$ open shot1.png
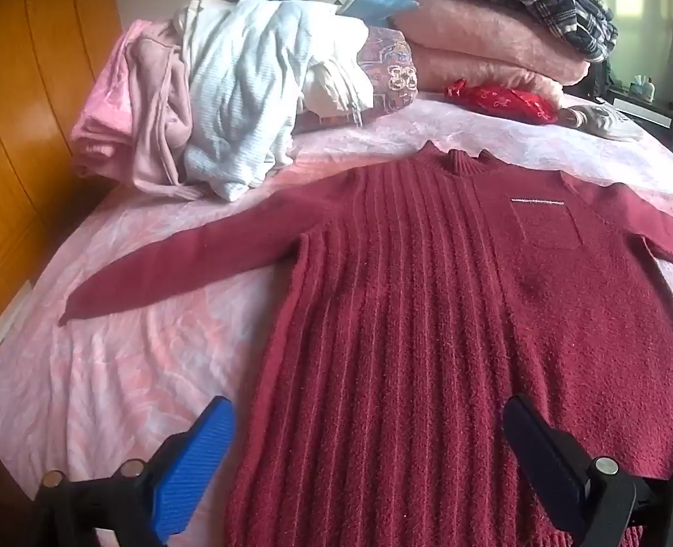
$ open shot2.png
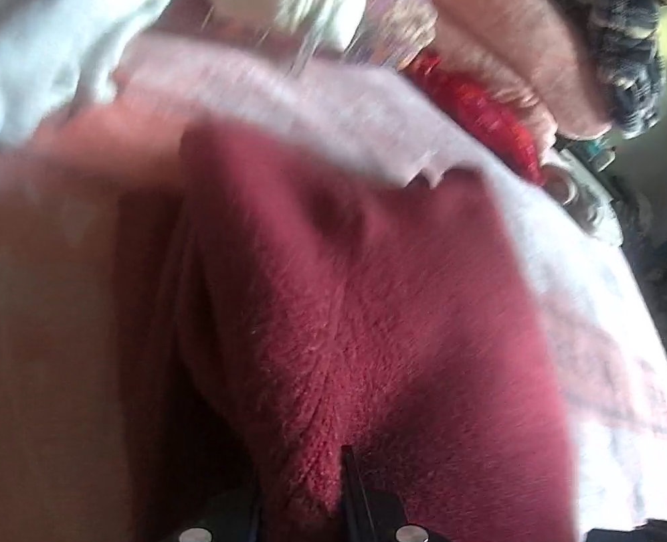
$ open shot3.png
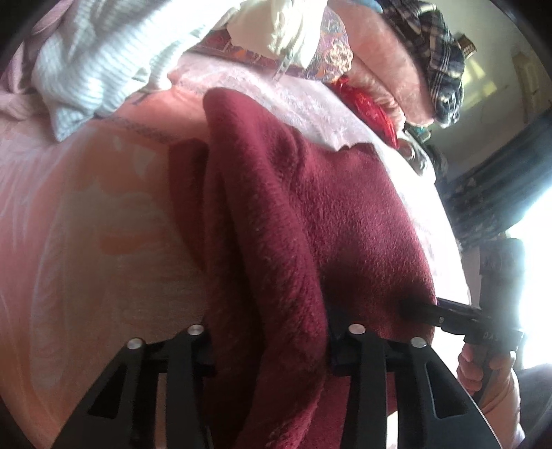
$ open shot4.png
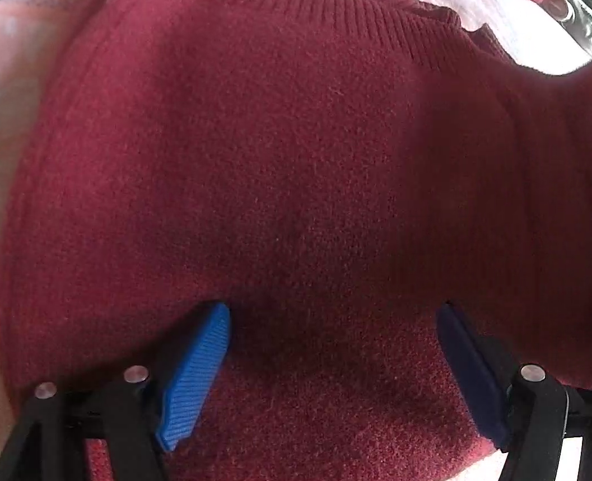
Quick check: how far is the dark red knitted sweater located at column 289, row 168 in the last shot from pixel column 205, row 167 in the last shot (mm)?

30 mm.

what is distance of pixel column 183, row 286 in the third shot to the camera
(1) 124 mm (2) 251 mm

(1)

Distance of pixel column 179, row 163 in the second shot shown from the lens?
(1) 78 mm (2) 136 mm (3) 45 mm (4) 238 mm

(4)

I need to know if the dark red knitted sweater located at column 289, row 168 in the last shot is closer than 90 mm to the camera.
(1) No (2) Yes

(1)

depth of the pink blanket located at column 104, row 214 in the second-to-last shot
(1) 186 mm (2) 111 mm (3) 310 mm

(2)

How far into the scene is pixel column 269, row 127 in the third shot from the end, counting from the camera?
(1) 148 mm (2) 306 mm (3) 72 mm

(2)

